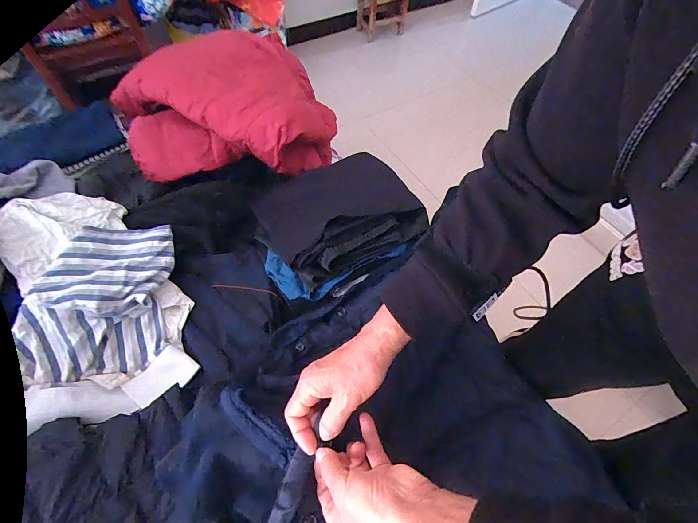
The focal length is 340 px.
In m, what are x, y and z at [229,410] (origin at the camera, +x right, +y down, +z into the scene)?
(-0.136, 0.170, 0.383)

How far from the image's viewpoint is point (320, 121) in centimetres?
80.8

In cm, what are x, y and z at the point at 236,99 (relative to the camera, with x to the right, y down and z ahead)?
(-23.5, -33.8, 69.9)

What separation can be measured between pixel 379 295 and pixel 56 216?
57.5 cm

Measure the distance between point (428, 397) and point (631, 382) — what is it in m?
0.316

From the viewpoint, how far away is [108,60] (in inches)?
49.19

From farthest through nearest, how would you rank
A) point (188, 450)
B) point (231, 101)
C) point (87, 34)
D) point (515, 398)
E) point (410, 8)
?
point (410, 8), point (87, 34), point (231, 101), point (515, 398), point (188, 450)

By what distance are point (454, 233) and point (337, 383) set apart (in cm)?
19.0

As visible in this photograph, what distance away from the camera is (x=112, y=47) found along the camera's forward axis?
1148 millimetres

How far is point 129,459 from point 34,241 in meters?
0.394

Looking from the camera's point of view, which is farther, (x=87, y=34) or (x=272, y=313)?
(x=87, y=34)

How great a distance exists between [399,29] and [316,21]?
0.523 meters

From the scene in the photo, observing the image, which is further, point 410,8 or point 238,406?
point 410,8

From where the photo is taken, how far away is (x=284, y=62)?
0.823 m

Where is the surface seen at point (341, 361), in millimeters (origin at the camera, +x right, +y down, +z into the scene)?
(-7, 100, 338)

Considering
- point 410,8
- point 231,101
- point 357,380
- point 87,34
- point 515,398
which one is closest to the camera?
point 357,380

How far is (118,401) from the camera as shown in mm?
536

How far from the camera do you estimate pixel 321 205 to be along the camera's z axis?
592 millimetres

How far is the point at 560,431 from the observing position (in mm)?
540

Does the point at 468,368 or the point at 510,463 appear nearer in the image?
the point at 510,463

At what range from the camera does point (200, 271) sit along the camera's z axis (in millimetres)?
655

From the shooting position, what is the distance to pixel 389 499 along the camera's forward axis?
0.876ft

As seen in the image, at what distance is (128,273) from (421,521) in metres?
0.575
